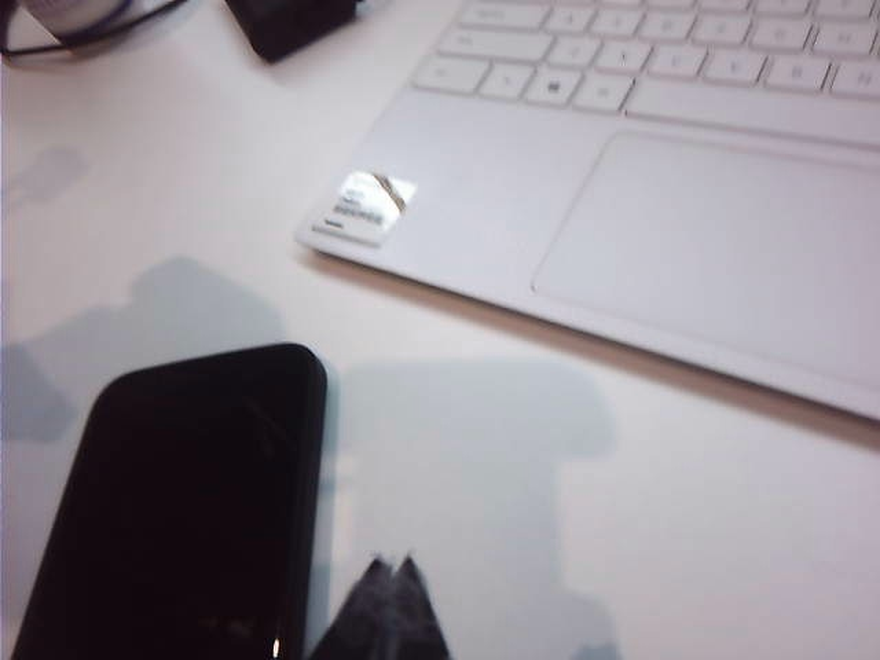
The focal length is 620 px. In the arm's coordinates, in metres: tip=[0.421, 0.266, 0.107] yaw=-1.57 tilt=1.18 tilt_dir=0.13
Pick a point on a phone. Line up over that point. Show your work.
Phone: at (179, 556)
Going straight down, the gripper lands at: (490, 640)
Gap right in the picture ≈ -0.083 m
Gap up in the picture ≈ 0.020 m
Picture right, in the arm's axes = (cos(yaw), sin(yaw)) = (cos(-1.57), sin(-1.57)) = (0.001, -1.000)
Picture up, in the arm's axes = (-sin(yaw), cos(yaw)) = (1.000, 0.001)
Move = gap right × picture right + gap up × picture up = -0.083 × (0.001, -1.000) + 0.020 × (1.000, 0.001) = (0.020, 0.083) m
Target = tip + move = (0.421, 0.266) + (0.020, 0.083) = (0.441, 0.349) m
Length of the move = √(0.020² + 0.083²) = 0.085 m
Already lined up (within 0.02 m)? 0.085 ≥ 0.02, so no
